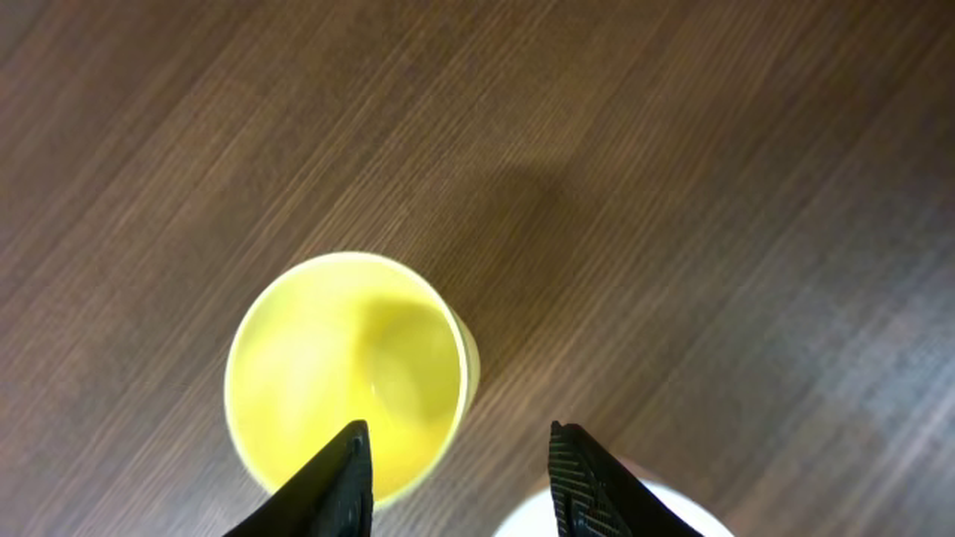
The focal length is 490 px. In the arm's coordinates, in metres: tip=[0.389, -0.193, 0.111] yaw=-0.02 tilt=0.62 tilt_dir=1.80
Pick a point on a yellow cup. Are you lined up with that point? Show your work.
Yellow cup: pixel (352, 349)
Going straight down, the gripper lands at: (521, 392)
Error right in the image ≈ -0.072 m
Error up in the image ≈ 0.019 m
Image right, in the arm's axes = (cos(yaw), sin(yaw)) = (cos(-0.02), sin(-0.02)) = (1.000, -0.020)
Image up, in the arm's axes = (-sin(yaw), cos(yaw)) = (0.020, 1.000)
Move = error right × image right + error up × image up = -0.072 × (1.000, -0.020) + 0.019 × (0.020, 1.000) = (-0.072, 0.020) m
Goal = tip + move = (0.389, -0.193) + (-0.072, 0.020) = (0.317, -0.173) m
Distance to move = √((-0.072)² + 0.020²) = 0.075 m
Lined up (within 0.02 m)? 0.075 ≥ 0.02, so no
